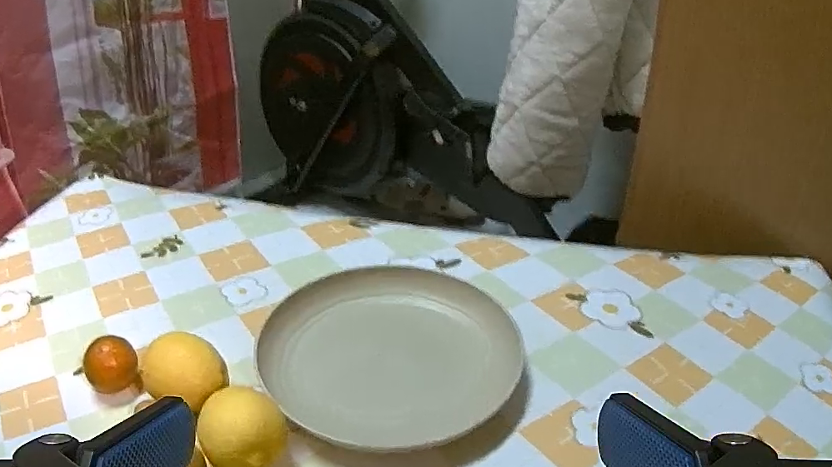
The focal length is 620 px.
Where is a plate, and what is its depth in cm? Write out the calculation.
Pixel: (375, 358)
Edge pixels: (255, 358), (523, 358)
Size in pixels = 523 - 255 = 268 px
Physical size ≈ 19.6 cm
Depth = focal length × physical size / size in pixels = 620 × 19.6 / 268 = 45.3 cm
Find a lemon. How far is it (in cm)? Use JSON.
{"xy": [241, 426], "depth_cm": 35.4}
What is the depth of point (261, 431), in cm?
35.7
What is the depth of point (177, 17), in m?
1.101
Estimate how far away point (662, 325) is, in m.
0.506
